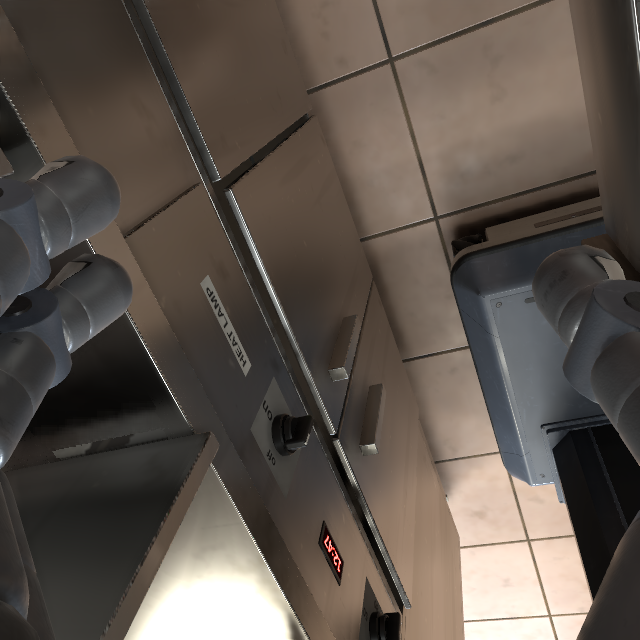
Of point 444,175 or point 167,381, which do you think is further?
point 444,175

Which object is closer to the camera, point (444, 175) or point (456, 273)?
point (456, 273)

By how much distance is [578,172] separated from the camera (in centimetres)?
113.7

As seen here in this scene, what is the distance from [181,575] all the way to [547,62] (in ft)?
3.453

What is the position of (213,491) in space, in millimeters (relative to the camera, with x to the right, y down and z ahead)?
(-82, 133, 438)

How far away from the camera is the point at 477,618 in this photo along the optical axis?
181.7cm

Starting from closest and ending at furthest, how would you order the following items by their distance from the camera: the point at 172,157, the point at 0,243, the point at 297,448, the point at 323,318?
the point at 0,243 < the point at 172,157 < the point at 297,448 < the point at 323,318

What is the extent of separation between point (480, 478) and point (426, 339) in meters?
0.459

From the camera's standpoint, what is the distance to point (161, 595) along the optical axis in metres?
0.514

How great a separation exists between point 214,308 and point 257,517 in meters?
0.183

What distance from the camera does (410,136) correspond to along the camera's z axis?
1.161m

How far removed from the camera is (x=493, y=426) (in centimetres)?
124.3

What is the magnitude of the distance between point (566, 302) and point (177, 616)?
0.528 meters

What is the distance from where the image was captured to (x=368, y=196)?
123.5cm

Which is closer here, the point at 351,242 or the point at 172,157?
the point at 172,157

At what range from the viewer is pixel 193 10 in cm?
61.9

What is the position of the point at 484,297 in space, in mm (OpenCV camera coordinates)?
(297, -41, 1022)

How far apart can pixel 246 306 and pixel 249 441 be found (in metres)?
0.138

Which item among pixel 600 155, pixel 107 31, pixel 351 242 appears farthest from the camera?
pixel 351 242

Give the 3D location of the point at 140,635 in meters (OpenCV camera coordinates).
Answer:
(-0.174, 0.306, 0.551)

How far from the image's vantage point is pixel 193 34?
1.980 ft

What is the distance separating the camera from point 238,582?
1.593 feet

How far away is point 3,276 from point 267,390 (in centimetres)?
49.1
